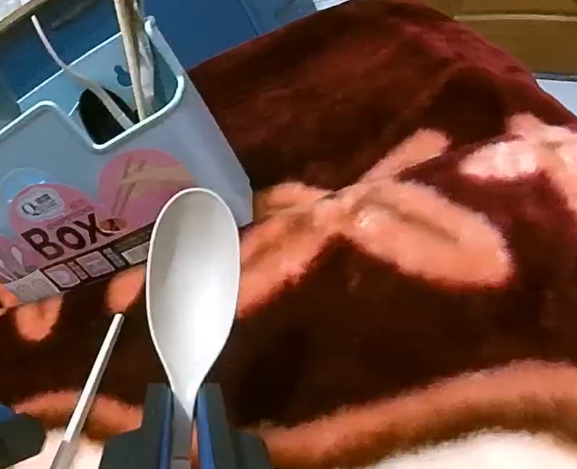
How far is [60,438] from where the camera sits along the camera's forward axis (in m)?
0.168

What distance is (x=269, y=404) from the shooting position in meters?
0.150

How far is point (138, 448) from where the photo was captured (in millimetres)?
83

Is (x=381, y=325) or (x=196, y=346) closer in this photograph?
(x=196, y=346)

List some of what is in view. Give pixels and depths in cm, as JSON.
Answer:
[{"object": "white spoon", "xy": [192, 289], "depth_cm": 12.7}, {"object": "blanket", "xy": [434, 289], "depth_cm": 16.0}, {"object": "utensil box", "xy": [92, 187], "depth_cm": 21.2}]

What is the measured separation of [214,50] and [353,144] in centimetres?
95.5

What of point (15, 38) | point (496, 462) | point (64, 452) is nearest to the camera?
point (496, 462)

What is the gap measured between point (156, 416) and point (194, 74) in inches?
17.52

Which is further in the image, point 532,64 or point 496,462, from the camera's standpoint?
point 532,64

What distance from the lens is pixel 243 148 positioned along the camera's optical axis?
294mm

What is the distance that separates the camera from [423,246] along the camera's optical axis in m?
0.177

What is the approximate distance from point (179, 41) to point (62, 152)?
0.923 m

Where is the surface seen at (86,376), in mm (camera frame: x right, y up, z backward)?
(-97, -69, -192)

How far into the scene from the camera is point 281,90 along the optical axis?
340 millimetres

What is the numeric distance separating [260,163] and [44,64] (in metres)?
0.685

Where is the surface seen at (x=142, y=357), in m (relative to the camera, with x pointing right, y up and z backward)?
(-0.065, -0.056, -0.189)

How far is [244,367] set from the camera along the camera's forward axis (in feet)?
0.542

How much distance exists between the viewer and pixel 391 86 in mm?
276
